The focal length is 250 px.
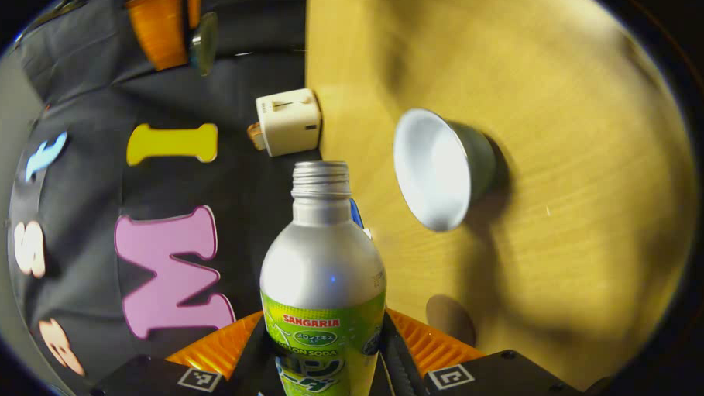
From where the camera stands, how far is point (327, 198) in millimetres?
100

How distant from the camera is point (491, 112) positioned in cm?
13.7

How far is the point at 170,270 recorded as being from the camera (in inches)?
18.50

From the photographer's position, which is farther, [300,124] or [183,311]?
[300,124]

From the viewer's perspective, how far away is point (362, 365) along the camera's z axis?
94mm

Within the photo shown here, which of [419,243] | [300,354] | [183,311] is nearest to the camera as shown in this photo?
[300,354]

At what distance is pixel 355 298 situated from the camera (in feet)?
0.289

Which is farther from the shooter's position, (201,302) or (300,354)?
(201,302)

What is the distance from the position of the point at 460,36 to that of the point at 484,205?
14.4 centimetres

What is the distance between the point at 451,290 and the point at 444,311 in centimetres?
3.7

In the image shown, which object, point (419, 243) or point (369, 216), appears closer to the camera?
point (419, 243)

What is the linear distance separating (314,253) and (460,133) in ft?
0.335

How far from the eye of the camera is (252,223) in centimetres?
62.5

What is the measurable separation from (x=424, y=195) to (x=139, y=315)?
0.692m

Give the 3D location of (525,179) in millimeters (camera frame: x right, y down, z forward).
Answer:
(105, -13, 124)

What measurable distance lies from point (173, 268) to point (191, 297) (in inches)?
3.65

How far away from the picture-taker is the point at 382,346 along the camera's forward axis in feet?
0.338

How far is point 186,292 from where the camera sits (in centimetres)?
46.3

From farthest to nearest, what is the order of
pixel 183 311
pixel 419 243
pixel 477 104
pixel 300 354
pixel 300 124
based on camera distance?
pixel 300 124
pixel 183 311
pixel 419 243
pixel 477 104
pixel 300 354

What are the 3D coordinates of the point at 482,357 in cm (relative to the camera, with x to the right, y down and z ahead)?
(5.1, 6.7, 6.6)

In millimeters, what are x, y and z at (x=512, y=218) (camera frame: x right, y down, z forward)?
(107, 15, 141)

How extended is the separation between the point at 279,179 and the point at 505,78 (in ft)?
2.185

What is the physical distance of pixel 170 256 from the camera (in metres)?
0.486
